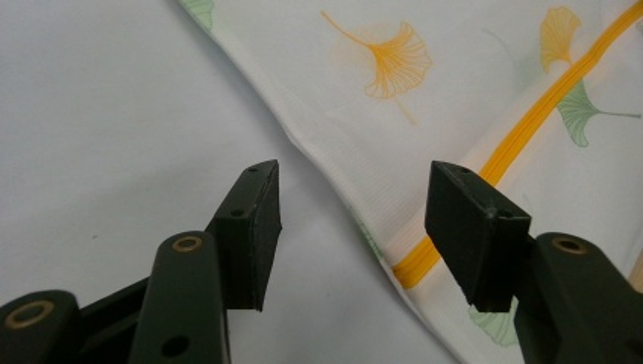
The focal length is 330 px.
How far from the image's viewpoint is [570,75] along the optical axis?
21.3cm

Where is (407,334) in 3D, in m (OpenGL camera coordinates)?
(0.035, -0.063, -0.136)

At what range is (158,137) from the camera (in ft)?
0.41

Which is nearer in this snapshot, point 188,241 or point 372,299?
point 188,241

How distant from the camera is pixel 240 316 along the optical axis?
119 millimetres

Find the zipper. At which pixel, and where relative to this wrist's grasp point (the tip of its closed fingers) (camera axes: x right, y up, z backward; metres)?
(523, 140), offset (0.105, 0.026, -0.074)

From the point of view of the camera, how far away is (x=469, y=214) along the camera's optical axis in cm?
8.2

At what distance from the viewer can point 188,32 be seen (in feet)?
0.46

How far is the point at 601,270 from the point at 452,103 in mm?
129

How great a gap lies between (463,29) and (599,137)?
0.11 meters

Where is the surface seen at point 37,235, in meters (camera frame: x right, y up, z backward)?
(-0.094, -0.018, -0.108)

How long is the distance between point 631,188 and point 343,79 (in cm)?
19.7

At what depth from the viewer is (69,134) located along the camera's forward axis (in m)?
0.12

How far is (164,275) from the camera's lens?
62 millimetres

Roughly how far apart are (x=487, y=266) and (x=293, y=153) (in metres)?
0.09

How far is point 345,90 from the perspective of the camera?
0.516ft

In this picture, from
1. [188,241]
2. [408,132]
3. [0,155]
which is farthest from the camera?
[408,132]

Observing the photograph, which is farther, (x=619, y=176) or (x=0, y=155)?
(x=619, y=176)
